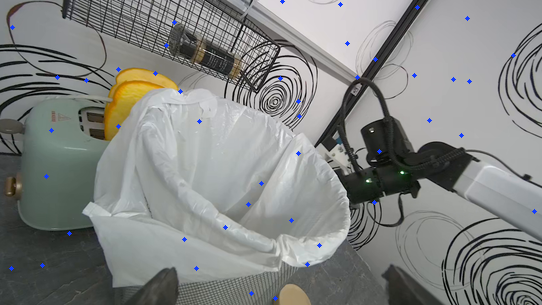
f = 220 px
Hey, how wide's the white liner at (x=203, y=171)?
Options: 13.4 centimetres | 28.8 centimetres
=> 28.8 centimetres
